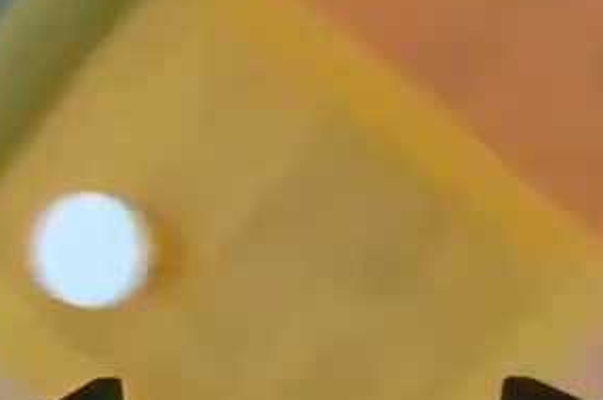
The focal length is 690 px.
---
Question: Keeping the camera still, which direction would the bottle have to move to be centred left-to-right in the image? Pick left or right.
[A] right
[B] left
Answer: A

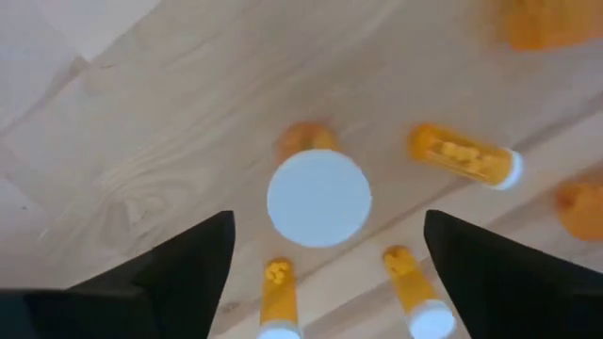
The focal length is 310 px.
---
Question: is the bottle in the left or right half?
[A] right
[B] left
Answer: A

